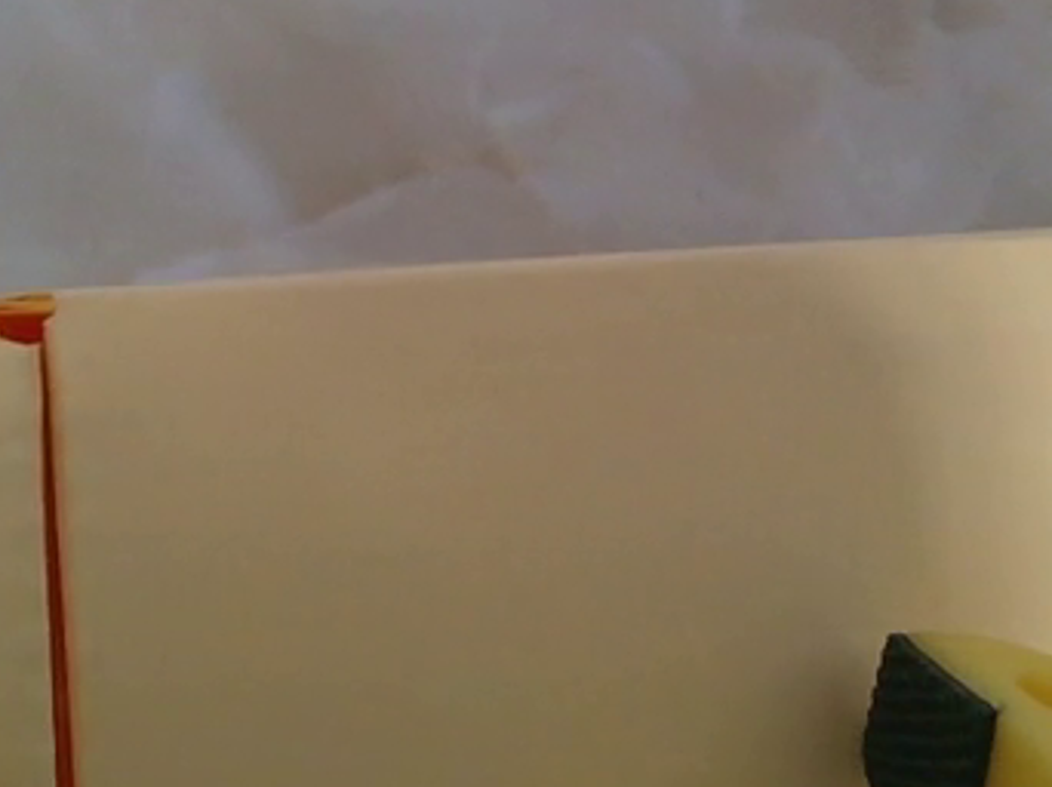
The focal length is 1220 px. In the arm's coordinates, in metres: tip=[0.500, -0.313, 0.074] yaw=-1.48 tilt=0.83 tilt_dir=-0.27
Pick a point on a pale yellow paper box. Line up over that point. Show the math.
Pale yellow paper box: at (426, 619)
Spot straight below the gripper: (438, 688)
Offset right in the picture ≈ -0.005 m
Offset up in the picture ≈ 0.005 m
Picture right, in the arm's axes = (cos(yaw), sin(yaw)) = (cos(-1.48), sin(-1.48)) = (0.091, -0.996)
Picture up, in the arm's axes = (-sin(yaw), cos(yaw)) = (0.996, 0.091)
Move = offset right × picture right + offset up × picture up = -0.005 × (0.091, -0.996) + 0.005 × (0.996, 0.091) = (0.005, 0.005) m
Goal = tip + move = (0.500, -0.313) + (0.005, 0.005) = (0.505, -0.308) m
Length of the move = √(0.005² + 0.005²) = 0.007 m
Lined up to begin with (within 0.02 m)? 0.007 < 0.02, so yes
